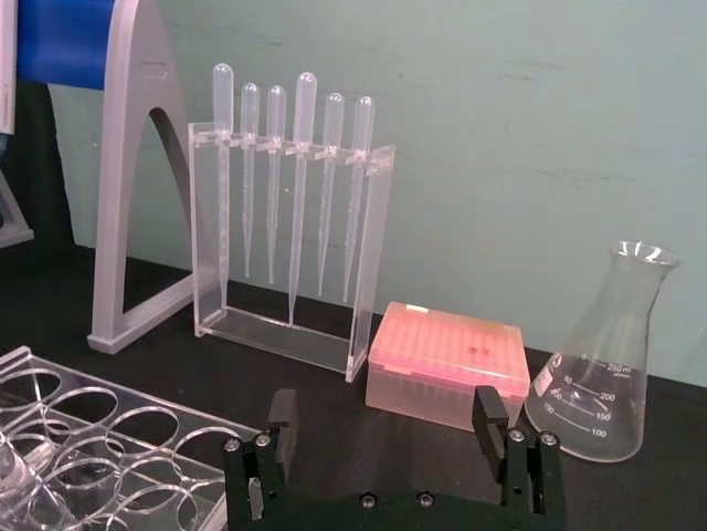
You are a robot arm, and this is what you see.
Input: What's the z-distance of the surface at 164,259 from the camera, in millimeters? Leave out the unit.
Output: 924
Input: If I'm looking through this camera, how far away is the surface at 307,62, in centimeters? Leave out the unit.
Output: 68.1
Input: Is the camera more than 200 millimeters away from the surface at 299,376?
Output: Yes.
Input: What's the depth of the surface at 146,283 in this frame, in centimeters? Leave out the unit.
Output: 49.3
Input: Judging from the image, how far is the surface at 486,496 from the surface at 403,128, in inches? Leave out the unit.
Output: 21.4
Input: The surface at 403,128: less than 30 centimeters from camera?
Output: No.
